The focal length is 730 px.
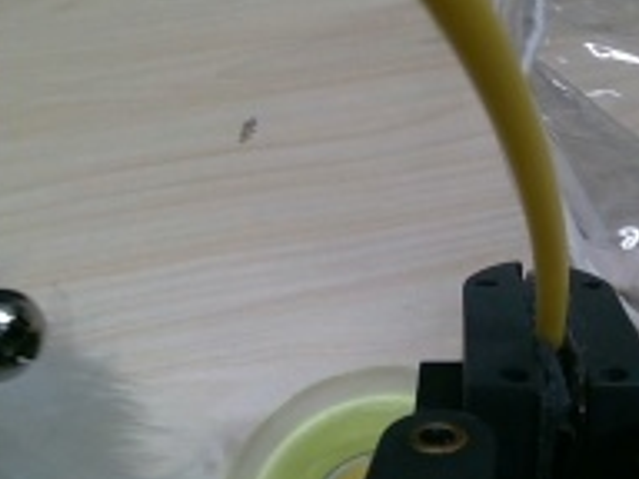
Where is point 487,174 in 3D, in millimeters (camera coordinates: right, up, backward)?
(75, 29, -316)

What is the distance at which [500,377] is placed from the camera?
0.267ft

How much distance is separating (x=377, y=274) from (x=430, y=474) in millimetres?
224

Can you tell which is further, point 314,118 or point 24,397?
point 314,118

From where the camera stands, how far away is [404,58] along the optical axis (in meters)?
0.366

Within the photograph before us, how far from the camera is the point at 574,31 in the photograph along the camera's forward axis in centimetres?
37.1

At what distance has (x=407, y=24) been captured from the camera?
1.252ft

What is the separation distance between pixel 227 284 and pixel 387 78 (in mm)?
134

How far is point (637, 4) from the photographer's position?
1.253 feet

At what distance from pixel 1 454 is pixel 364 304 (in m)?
0.130

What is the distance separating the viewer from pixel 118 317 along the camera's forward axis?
288 mm

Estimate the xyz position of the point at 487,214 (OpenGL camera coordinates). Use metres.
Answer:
(0.072, 0.011, -0.303)

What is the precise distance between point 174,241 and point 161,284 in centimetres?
2.1

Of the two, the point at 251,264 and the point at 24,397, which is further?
the point at 251,264

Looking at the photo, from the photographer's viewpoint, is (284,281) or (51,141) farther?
(51,141)

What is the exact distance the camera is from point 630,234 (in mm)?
284

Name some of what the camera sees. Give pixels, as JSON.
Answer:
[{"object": "thin yellow rod", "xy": [497, 74]}]

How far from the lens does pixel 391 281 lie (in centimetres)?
28.7
